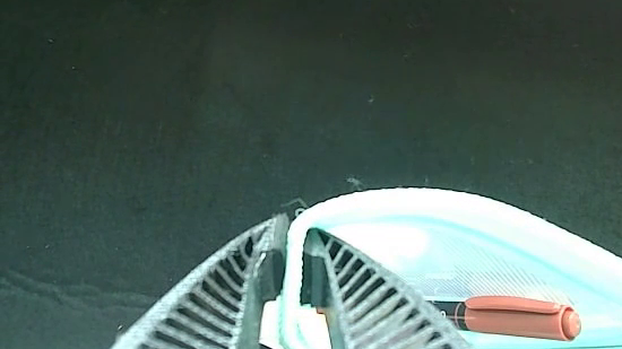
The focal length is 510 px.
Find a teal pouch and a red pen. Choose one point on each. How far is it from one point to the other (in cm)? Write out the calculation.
Teal pouch: at (510, 249), depth ~ 15.8 cm
Red pen: at (516, 320), depth ~ 16.4 cm
Gap across the image ~ 2.4 cm
Depth gap = 16.4 - 15.8 = 0.6 cm
Distance = sqrt(gap across the image**2 + depth gap**2) = sqrt(2.4**2 + 0.6**2) = 2.5 cm
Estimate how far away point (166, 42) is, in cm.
31.2
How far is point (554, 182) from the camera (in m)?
0.275
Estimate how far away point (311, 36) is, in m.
0.303
